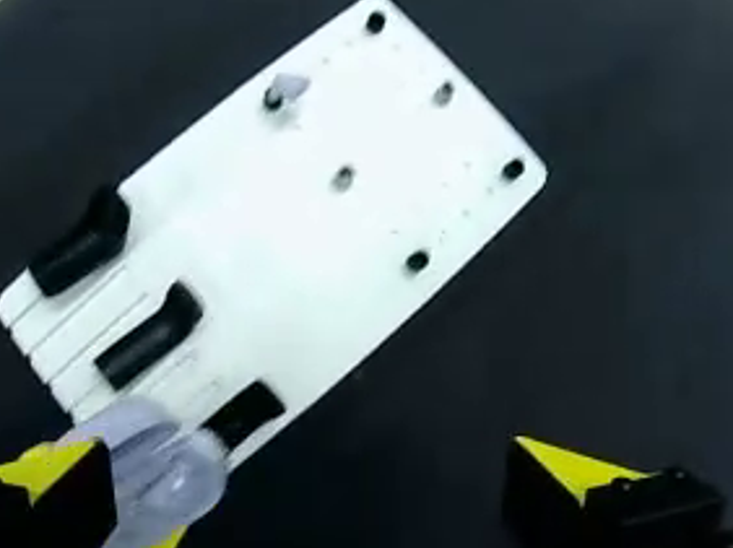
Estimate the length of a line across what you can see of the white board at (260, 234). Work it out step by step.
Actual span ≈ 15.7 cm
Edge pixels: (178, 141), (366, 356)
Apparent span = √((366 − 178)² + (356 − 141)²) = 286 px
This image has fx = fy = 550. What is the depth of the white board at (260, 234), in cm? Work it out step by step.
Distance = focal length × actual span ÷ apparent span = 550 × 15.7 ÷ 286 = 30.2 cm
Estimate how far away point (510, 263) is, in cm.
30.8
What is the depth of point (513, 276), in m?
0.307
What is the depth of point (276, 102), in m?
0.298
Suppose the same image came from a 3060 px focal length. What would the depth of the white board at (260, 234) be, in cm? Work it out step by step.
Distance = focal length × actual span ÷ apparent span = 3060 × 15.7 ÷ 286 = 168.0 cm
